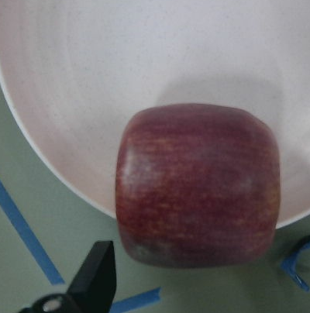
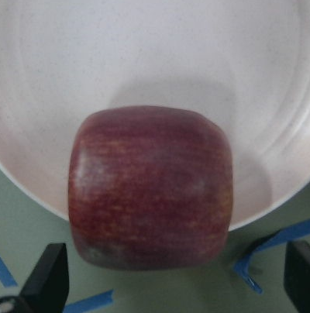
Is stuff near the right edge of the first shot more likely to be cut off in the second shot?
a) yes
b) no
b
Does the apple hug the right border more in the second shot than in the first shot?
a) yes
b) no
b
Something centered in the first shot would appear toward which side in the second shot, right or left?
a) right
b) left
b
